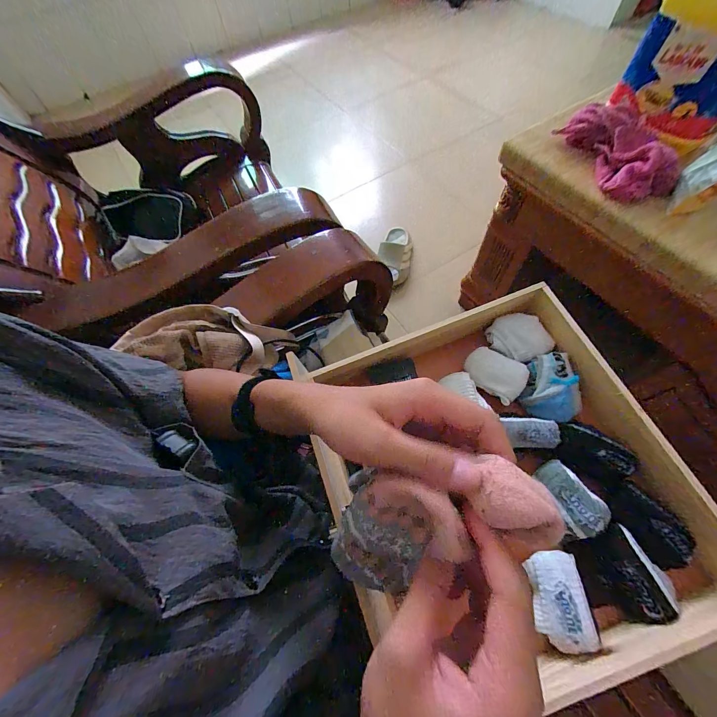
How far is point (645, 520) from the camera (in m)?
0.358
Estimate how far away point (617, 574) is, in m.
0.342
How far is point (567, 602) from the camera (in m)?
0.334
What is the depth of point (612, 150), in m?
0.586
